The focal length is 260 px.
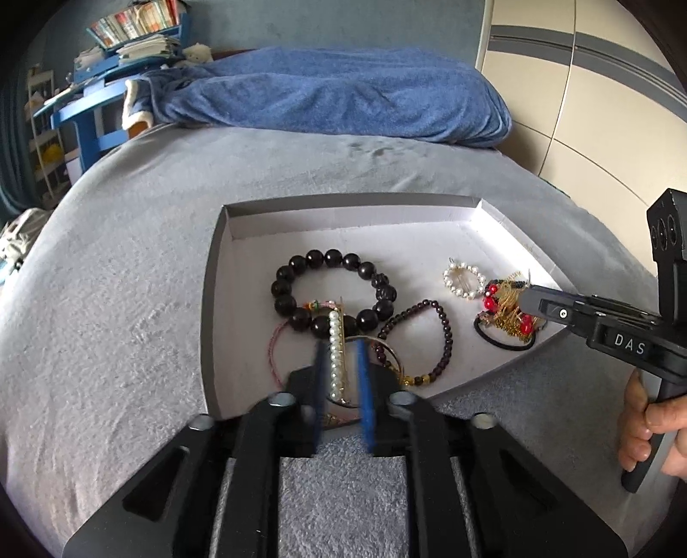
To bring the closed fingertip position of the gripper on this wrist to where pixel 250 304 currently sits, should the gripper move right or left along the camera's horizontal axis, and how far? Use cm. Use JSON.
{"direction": "left", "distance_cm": 6.4}

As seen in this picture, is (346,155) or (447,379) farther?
(346,155)

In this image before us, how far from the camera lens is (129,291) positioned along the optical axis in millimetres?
166

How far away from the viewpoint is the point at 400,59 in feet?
2.535

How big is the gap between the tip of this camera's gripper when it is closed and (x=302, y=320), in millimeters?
40

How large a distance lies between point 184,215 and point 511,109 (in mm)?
1858

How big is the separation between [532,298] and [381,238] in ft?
0.488

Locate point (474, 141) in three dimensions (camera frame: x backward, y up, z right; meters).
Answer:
(-0.772, 0.516, 0.475)

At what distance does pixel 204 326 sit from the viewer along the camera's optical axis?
4.62 inches

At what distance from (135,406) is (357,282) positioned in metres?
0.180

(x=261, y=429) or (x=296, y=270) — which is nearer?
(x=261, y=429)

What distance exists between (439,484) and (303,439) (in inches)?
1.56

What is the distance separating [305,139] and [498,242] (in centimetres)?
48.3

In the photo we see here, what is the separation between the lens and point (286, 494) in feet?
0.307

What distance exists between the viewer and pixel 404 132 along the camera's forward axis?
73.8 cm

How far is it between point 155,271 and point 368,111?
777 mm

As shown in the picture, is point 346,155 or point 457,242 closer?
point 457,242

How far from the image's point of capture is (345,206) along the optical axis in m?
0.244

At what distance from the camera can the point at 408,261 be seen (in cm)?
22.9

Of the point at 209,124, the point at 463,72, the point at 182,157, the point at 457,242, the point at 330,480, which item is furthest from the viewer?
the point at 463,72

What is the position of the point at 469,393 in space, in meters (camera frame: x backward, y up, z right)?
(-0.141, -0.068, 0.078)

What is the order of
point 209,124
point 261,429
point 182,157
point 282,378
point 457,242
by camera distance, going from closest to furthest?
point 261,429, point 282,378, point 457,242, point 182,157, point 209,124

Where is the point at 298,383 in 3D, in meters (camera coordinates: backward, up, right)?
(-0.090, -0.036, -0.016)

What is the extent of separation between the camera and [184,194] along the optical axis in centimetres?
29.7

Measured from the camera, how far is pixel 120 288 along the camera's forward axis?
0.545 feet

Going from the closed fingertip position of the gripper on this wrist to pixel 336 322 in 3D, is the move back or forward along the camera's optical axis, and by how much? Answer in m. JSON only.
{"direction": "forward", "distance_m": 0.022}

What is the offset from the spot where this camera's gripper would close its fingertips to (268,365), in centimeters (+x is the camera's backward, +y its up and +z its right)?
(-1.2, -1.2, -4.3)
